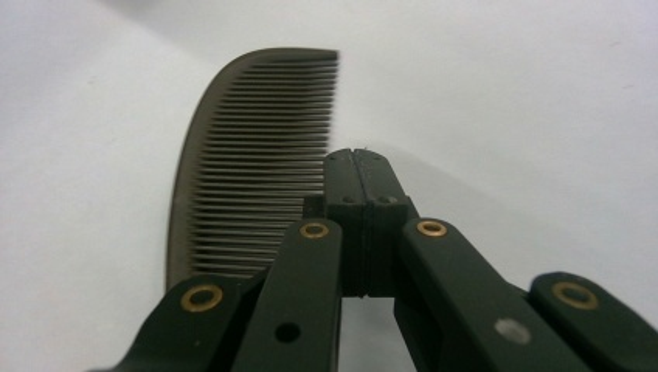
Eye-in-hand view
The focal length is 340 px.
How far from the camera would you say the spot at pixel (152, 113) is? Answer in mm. About 134 millimeters.
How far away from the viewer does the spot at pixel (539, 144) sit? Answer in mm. I'd estimate 109 millimeters.
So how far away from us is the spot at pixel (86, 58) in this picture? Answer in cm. I'd say 15.0 centimeters.
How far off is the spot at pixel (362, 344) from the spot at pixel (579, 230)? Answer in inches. Roughly 2.8 inches.
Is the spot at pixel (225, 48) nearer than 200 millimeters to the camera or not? yes
